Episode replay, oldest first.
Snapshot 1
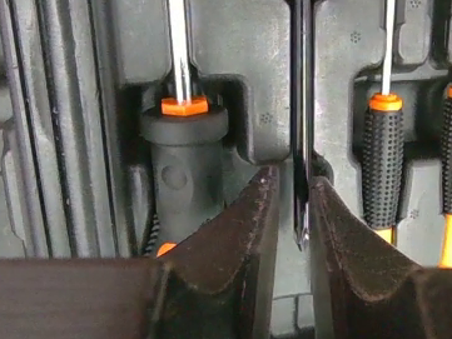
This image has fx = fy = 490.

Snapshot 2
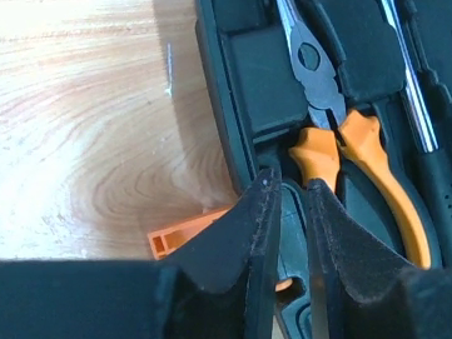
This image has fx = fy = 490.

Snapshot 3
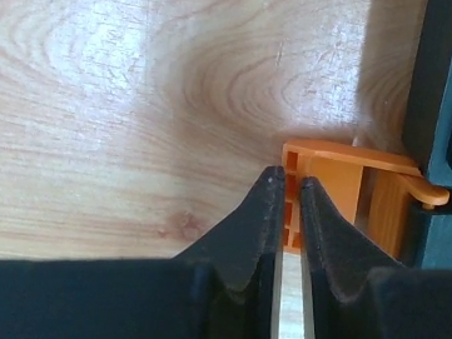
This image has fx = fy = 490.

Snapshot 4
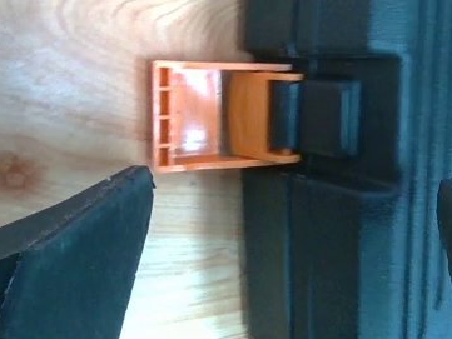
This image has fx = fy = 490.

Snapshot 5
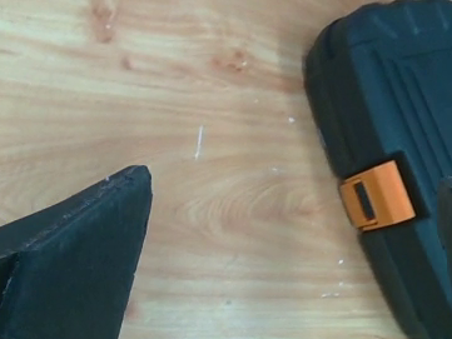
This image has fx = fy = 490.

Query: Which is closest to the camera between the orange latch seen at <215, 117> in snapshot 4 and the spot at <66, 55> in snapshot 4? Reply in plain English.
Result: From the camera's viewpoint, the closer of the orange latch seen at <215, 117> in snapshot 4 and the spot at <66, 55> in snapshot 4 is the spot at <66, 55> in snapshot 4.
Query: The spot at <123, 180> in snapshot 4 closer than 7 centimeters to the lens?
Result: nope
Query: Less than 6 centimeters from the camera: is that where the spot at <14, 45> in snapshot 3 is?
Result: nope
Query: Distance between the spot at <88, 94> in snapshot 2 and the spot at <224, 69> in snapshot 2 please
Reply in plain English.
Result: The spot at <88, 94> in snapshot 2 and the spot at <224, 69> in snapshot 2 are 5.8 centimeters apart.
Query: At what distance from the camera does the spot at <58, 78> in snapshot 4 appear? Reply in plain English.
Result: In camera coordinates, the spot at <58, 78> in snapshot 4 has a depth of 14.4 centimeters.
